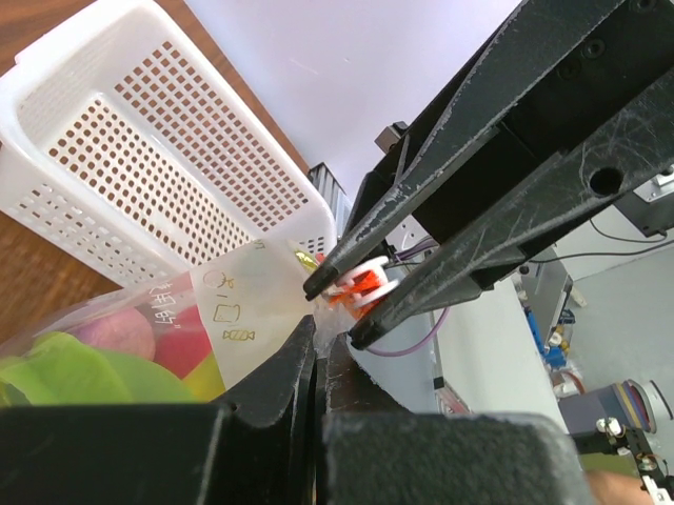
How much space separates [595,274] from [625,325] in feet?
1.59

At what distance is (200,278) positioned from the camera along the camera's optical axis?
18.4 cm

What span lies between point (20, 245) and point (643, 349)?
2.99m

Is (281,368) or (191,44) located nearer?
(281,368)

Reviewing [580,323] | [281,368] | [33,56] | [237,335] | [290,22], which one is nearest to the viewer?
[281,368]

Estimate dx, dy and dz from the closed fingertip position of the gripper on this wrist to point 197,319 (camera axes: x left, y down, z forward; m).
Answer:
(0.053, 0.002, 0.022)

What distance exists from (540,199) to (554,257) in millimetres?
906

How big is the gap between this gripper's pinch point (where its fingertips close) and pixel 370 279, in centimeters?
2.4

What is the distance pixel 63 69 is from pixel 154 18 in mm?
143

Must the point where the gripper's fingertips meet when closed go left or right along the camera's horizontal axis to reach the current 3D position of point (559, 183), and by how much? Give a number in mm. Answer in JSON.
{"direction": "right", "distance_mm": 68}

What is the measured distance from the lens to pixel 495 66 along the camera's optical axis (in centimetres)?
11.6

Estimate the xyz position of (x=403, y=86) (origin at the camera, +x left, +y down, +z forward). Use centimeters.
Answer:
(-11.9, -33.7, 81.5)

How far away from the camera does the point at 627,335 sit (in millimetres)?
2529

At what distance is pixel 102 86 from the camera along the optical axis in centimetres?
42.2

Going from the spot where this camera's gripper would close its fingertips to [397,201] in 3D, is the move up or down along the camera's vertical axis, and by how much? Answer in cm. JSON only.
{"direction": "up", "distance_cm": 3.9}

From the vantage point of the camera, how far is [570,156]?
0.11 metres

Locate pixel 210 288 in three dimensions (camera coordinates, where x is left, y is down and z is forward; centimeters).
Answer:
(5.8, 1.4, 17.8)

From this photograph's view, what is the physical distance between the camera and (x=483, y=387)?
8.284ft

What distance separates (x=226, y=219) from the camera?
537 mm

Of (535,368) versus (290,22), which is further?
(535,368)

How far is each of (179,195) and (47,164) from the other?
0.24 m

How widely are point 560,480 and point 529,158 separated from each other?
131 mm

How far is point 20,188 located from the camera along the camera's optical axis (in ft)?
0.87

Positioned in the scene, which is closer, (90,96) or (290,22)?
(90,96)

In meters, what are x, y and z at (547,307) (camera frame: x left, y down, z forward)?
(-0.451, 0.115, 0.906)

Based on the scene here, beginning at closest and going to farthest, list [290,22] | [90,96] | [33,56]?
1. [33,56]
2. [90,96]
3. [290,22]

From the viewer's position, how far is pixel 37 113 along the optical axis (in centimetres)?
30.0
